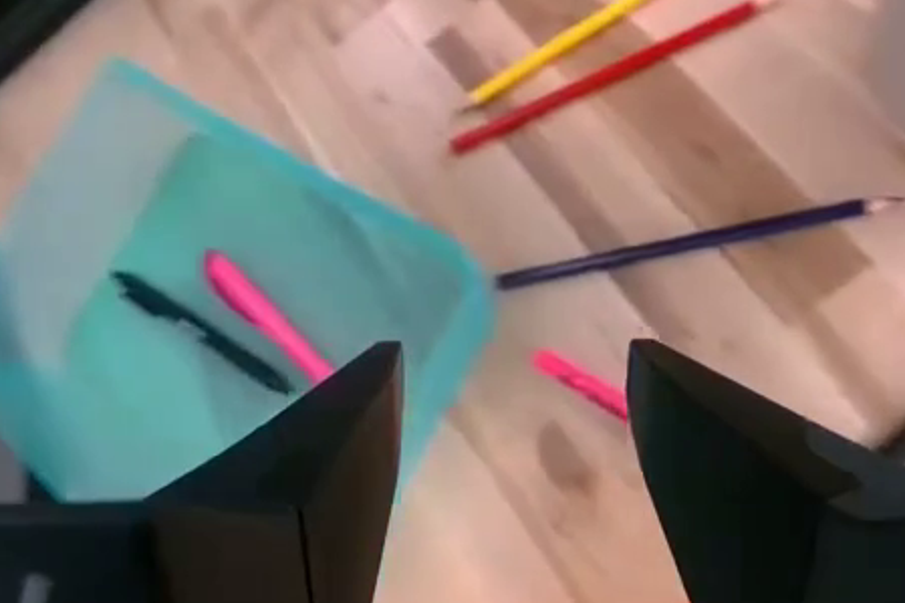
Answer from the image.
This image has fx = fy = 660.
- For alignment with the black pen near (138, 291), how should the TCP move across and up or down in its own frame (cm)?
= 20.3 to the left, 9.9 down
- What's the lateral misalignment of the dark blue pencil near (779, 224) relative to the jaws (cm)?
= 12.6 to the right
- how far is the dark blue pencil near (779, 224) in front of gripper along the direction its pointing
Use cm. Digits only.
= 17.1
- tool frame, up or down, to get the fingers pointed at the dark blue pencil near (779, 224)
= down
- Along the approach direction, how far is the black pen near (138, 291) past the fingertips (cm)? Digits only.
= 25.6
